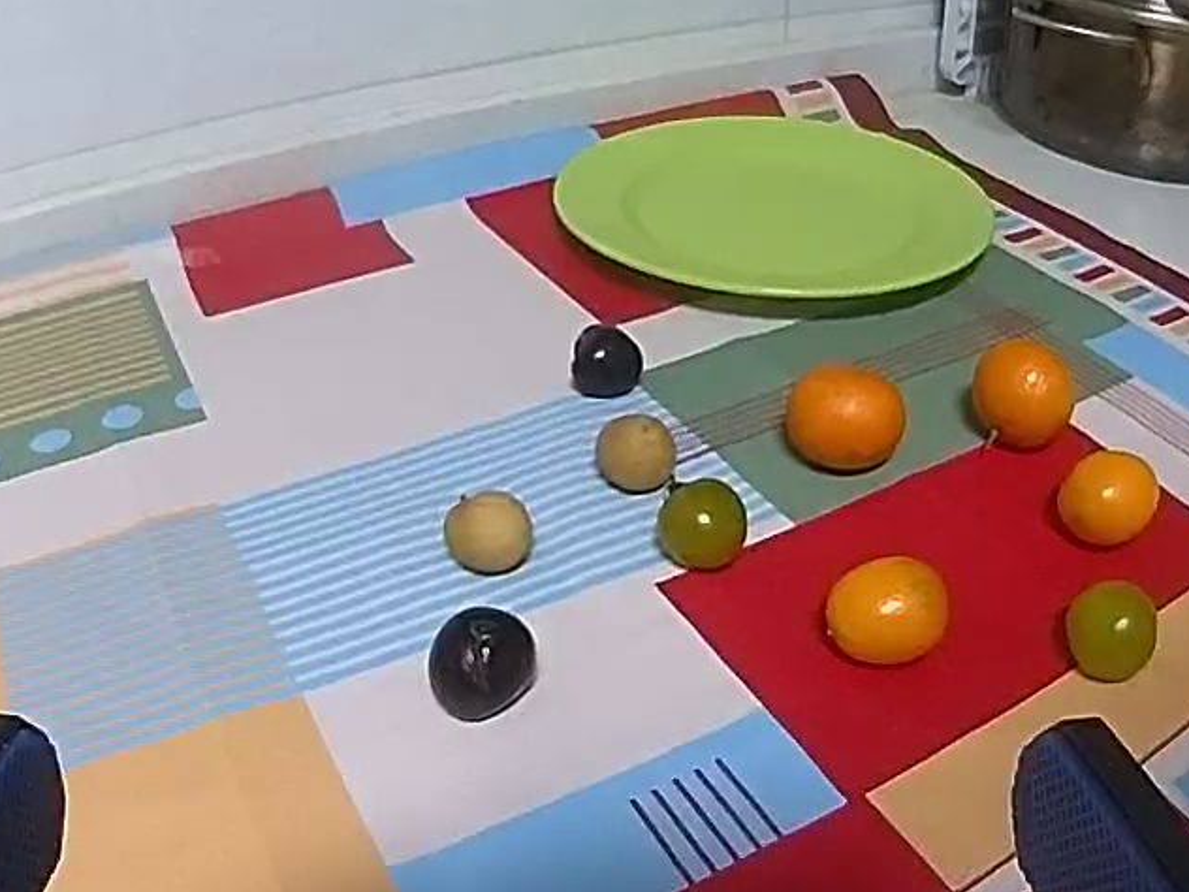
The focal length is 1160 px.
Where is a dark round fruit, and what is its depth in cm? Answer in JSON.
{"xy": [482, 661], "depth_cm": 30.5}
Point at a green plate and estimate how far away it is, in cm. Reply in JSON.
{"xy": [764, 211], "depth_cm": 58.3}
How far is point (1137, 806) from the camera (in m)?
0.085
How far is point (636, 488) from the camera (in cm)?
39.4
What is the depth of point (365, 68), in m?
0.603
